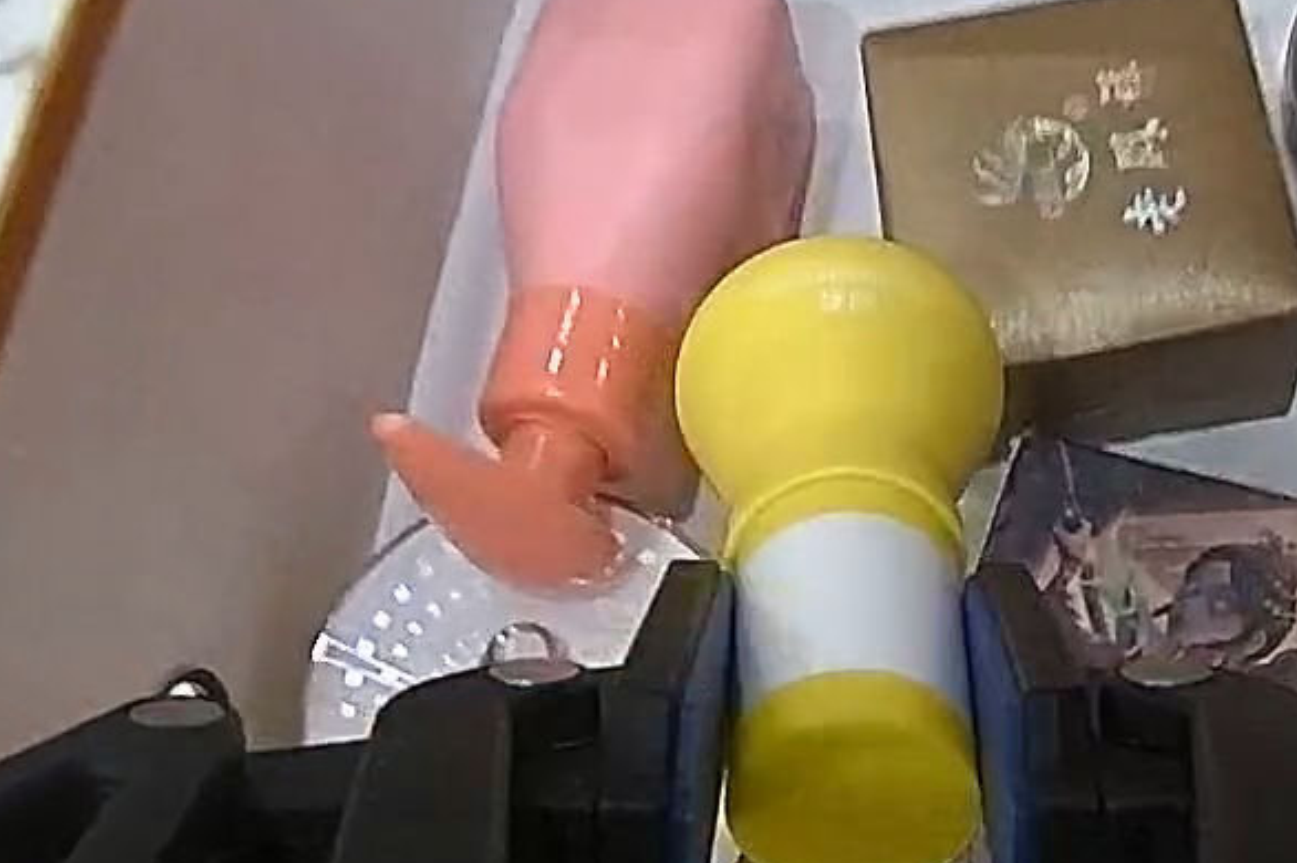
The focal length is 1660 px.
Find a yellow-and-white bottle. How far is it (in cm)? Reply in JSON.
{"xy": [839, 481], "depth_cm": 15.6}
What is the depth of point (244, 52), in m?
0.223
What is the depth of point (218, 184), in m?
0.219
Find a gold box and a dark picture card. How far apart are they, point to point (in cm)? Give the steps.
Gold box: pixel (1081, 193), depth ~ 23.2 cm
Dark picture card: pixel (1194, 583), depth ~ 22.7 cm
Offset across the image ~ 5.7 cm
Depth offset = 23.2 - 22.7 = 0.5 cm
Total distance = sqrt(offset across the image**2 + depth offset**2) = sqrt(5.7**2 + 0.5**2) = 5.7 cm
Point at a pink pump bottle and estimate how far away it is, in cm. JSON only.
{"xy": [636, 151], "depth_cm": 24.5}
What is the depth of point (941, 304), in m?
0.179
